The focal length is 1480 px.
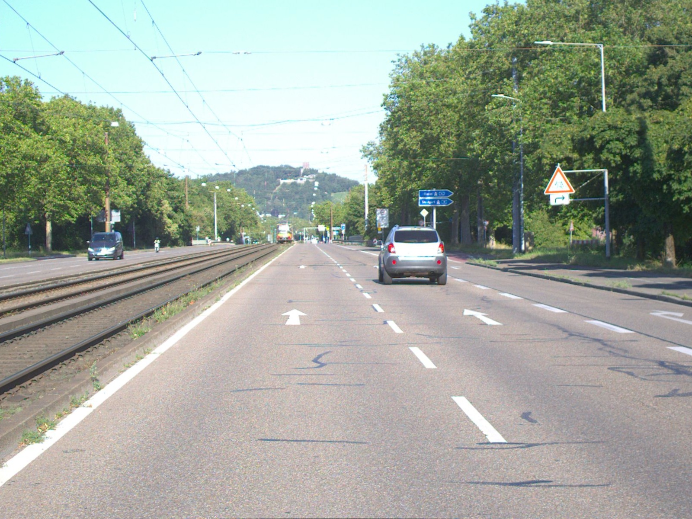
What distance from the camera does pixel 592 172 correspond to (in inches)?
2310

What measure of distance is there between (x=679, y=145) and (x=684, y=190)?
28.0 ft

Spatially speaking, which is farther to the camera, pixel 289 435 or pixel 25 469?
pixel 289 435

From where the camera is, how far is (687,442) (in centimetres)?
1084

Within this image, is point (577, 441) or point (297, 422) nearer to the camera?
point (577, 441)

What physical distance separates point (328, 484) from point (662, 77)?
58319 millimetres

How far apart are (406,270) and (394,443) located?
31.2m

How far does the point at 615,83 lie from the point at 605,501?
63535 mm

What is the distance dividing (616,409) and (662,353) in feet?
20.3

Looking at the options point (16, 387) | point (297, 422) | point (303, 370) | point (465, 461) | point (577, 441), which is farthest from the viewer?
point (303, 370)

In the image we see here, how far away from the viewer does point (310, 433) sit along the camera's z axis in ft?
36.9

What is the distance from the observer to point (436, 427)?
38.1 ft

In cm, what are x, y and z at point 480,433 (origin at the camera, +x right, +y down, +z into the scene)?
(102, 131, 1126)

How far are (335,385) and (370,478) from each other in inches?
217

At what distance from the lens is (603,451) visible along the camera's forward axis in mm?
10389

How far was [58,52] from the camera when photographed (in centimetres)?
3404

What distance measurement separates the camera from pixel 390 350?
1907cm

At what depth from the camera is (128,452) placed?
1025 cm

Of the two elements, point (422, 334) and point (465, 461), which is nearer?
point (465, 461)

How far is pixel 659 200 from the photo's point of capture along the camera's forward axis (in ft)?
160

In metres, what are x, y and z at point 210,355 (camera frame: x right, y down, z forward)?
(-1.66, 1.17, 18.14)

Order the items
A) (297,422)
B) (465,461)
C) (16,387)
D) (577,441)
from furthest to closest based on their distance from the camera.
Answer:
(16,387)
(297,422)
(577,441)
(465,461)

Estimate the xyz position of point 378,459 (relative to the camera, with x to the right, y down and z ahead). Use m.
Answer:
(0.22, 1.36, 10.13)
